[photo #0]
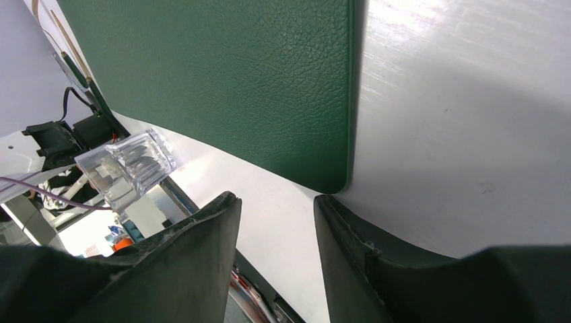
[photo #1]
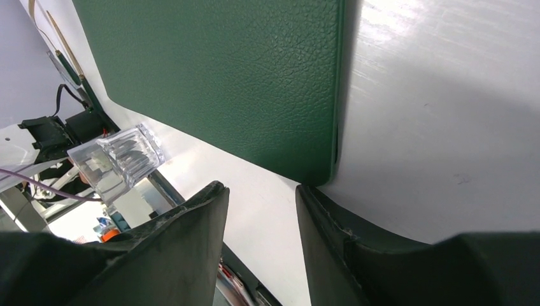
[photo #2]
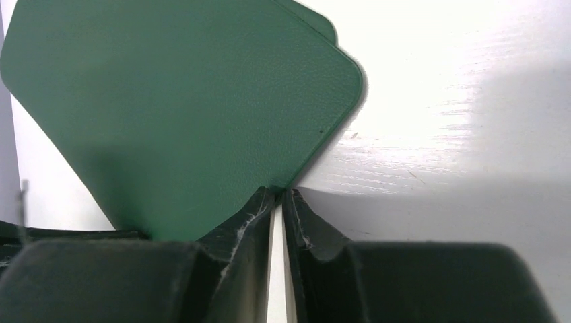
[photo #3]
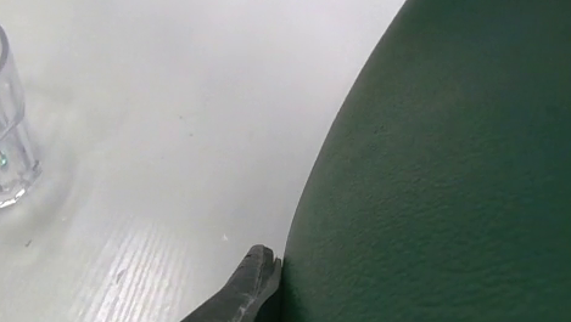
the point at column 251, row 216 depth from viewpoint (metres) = 0.317
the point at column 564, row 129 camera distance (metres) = 0.092
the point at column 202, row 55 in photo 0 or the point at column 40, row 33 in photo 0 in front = point at column 202, row 55 in photo 0
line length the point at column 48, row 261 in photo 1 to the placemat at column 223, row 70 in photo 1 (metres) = 0.120
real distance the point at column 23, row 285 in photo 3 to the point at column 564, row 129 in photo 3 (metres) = 0.278
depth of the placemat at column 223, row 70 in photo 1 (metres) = 0.140
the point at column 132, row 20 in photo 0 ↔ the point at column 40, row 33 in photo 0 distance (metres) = 0.703
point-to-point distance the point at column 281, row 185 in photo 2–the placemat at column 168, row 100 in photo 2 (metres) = 0.105
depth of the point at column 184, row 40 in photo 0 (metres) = 0.161
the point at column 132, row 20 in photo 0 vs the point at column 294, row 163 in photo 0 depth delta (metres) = 0.050
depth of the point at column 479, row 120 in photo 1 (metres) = 0.071
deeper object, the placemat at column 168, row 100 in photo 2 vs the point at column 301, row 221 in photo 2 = placemat at column 168, row 100 in photo 2
